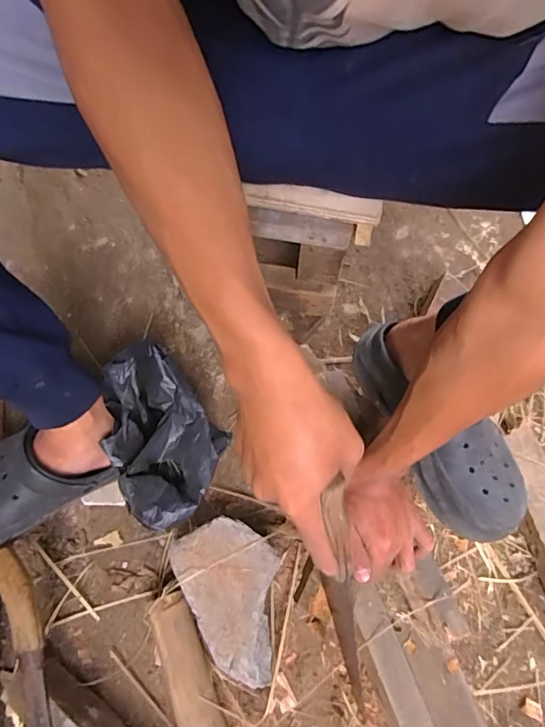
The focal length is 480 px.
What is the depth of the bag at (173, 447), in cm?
60.8
